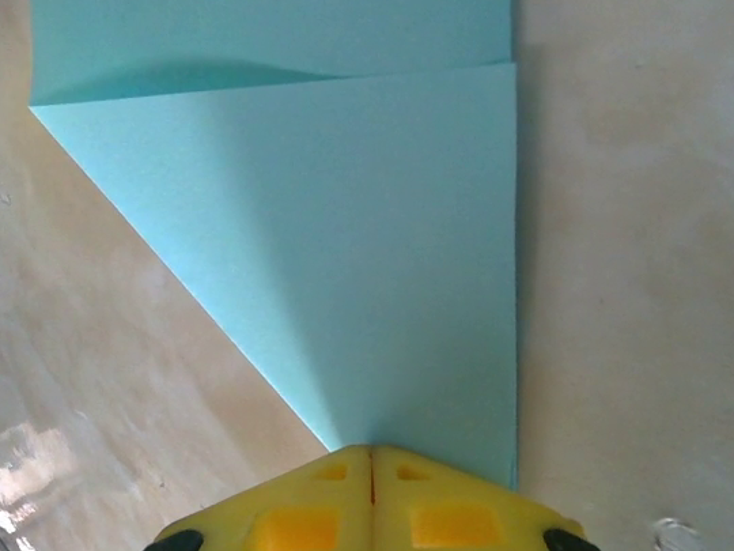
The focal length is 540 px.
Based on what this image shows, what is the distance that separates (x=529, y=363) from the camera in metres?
0.073

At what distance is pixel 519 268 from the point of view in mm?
70

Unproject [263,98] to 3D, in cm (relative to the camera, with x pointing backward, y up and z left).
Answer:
(-8.7, 2.9, 1.7)

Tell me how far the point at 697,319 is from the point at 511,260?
0.022 metres

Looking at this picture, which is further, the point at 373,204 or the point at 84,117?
the point at 84,117

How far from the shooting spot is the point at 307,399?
0.325 feet

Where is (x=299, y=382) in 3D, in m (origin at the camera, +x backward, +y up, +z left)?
(-0.099, -0.020, 0.012)

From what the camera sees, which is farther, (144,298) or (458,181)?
(144,298)

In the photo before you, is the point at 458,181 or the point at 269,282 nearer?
the point at 458,181

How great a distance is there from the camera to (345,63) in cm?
7.6

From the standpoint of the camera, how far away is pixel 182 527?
0.213 feet

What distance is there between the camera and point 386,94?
2.88 inches

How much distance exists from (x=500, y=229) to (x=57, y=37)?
11.0 centimetres

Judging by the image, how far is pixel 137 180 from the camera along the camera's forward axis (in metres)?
0.115

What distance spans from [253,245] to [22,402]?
0.147 m

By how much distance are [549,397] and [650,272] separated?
0.022m

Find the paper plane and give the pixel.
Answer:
[340,252]

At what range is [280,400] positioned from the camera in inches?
4.16
